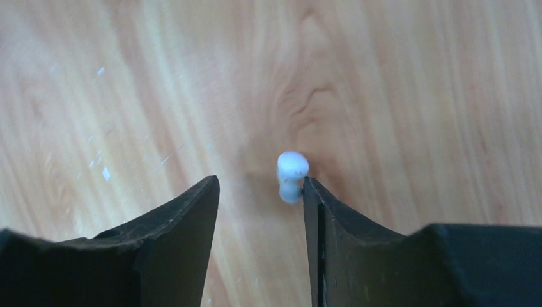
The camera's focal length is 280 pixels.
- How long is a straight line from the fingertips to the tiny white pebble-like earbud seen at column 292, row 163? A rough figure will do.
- The gap is 0.02 m.
